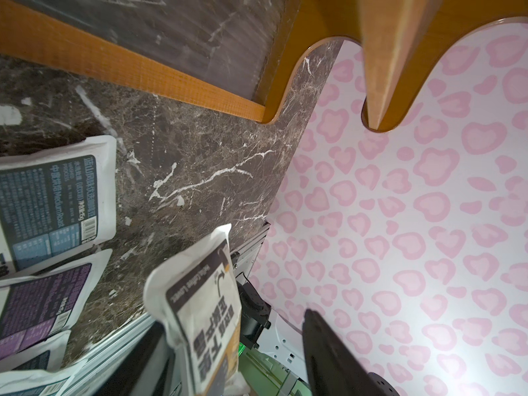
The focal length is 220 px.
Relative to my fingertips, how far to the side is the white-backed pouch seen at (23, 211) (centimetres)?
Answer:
13.4 cm to the left
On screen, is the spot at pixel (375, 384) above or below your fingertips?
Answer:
below
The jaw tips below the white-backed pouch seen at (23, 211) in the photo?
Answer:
yes
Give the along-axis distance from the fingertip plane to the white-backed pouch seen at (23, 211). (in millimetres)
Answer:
~56 mm
